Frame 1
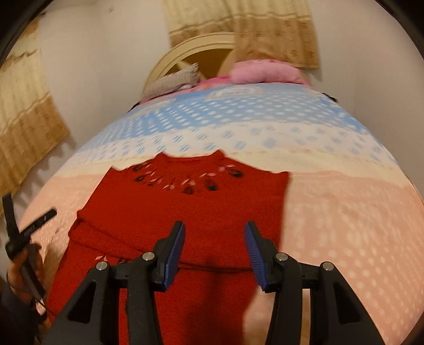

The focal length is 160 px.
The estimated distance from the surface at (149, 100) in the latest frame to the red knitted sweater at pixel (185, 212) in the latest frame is 63.5 in.
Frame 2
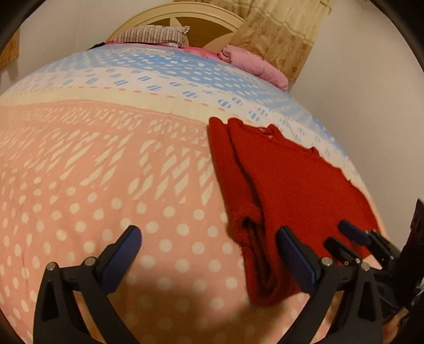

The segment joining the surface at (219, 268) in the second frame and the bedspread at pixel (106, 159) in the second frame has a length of 5.7 in.
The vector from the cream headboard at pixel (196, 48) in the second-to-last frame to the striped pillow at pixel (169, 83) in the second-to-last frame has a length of 19.3 in.
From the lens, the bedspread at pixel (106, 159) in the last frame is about 5.5 in away.
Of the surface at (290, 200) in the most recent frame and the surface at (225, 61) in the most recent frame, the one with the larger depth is the surface at (225, 61) in the most recent frame.
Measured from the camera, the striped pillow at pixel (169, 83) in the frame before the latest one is 53.8 in away.
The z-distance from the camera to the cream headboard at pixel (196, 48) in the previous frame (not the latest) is 50.0 in.
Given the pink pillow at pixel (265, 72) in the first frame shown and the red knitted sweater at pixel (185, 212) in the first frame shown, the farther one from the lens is the pink pillow.
